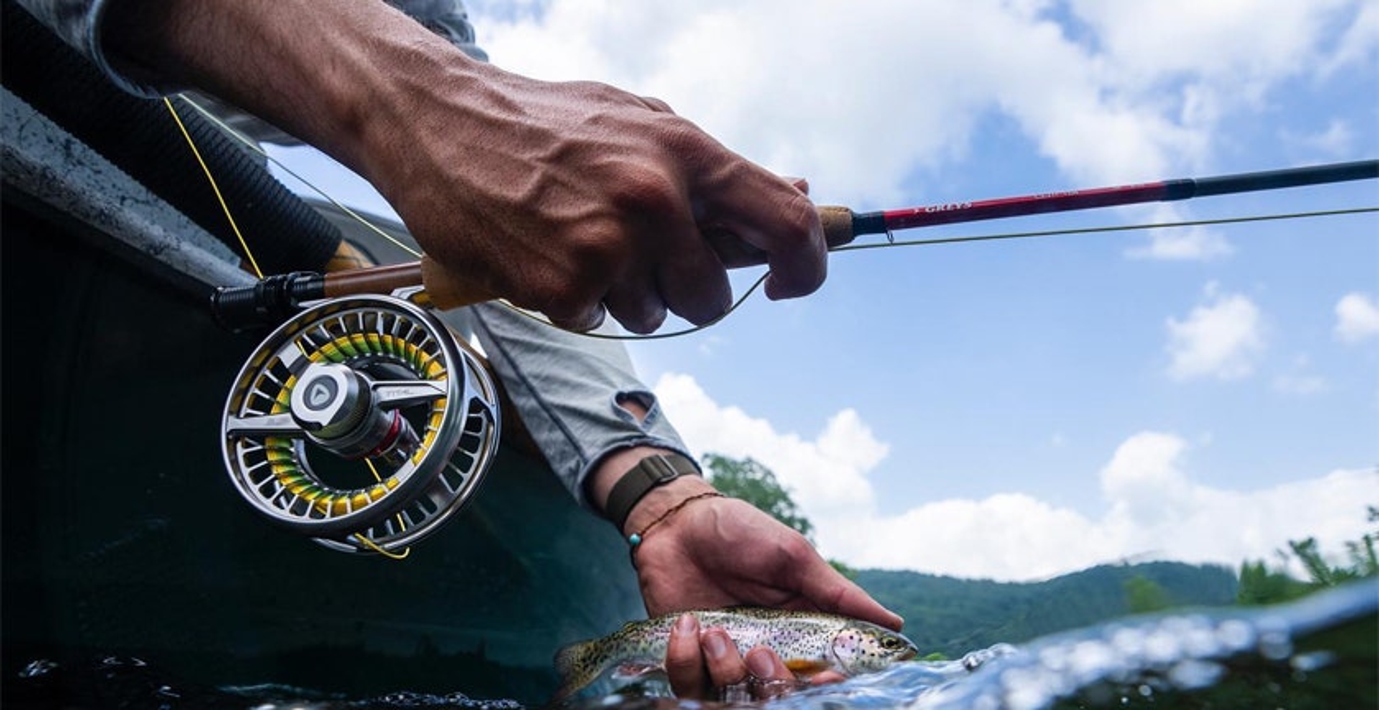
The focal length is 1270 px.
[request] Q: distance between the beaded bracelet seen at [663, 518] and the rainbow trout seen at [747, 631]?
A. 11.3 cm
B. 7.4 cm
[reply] A.
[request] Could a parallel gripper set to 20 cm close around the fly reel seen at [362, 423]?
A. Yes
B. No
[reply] A.
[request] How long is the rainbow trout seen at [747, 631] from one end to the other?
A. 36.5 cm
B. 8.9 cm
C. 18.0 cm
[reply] C.
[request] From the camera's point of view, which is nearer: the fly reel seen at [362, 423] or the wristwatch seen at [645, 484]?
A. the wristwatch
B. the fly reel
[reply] B.
